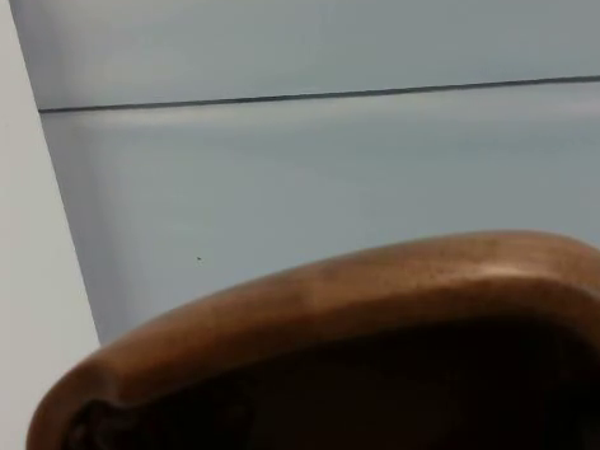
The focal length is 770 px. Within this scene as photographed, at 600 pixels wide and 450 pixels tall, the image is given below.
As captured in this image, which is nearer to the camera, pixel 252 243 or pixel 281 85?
pixel 281 85

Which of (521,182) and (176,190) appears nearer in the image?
(521,182)

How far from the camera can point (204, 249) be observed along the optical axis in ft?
1.828

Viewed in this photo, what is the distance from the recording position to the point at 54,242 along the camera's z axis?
533mm

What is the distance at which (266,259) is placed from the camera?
0.542m

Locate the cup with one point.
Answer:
[373,309]

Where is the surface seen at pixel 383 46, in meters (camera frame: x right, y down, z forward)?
(0.050, -0.107, 0.462)

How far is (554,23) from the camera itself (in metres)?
0.458

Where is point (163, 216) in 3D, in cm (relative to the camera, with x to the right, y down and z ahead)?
(-9.7, -0.6, 55.9)

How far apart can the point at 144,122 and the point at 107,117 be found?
28mm

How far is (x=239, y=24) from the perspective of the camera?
48.1 centimetres

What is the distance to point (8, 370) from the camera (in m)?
0.492

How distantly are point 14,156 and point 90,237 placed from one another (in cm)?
10.7

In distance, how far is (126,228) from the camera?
1.884 feet

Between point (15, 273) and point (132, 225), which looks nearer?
point (15, 273)

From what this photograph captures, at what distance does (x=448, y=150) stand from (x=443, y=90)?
0.038 m

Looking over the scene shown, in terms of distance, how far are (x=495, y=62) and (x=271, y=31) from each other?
13.8 cm

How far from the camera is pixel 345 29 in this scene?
462 mm
